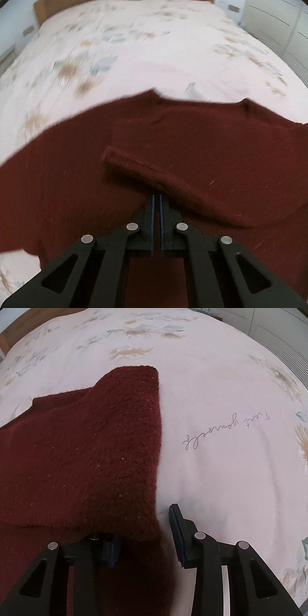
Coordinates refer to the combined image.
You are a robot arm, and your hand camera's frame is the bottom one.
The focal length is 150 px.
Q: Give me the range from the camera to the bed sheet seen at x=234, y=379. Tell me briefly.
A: Maybe 17.3 cm.
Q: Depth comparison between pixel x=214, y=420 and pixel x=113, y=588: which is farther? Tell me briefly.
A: Farther: pixel x=214, y=420
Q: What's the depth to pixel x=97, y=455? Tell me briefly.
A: Roughly 10.9 cm.
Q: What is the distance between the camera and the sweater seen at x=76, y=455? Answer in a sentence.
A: It's 11.3 cm away.
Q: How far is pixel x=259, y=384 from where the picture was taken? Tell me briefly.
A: Roughly 17.1 cm.
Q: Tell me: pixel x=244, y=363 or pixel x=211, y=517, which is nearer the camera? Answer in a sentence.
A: That would be pixel x=211, y=517.
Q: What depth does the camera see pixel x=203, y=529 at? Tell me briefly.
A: Approximately 10.9 cm.
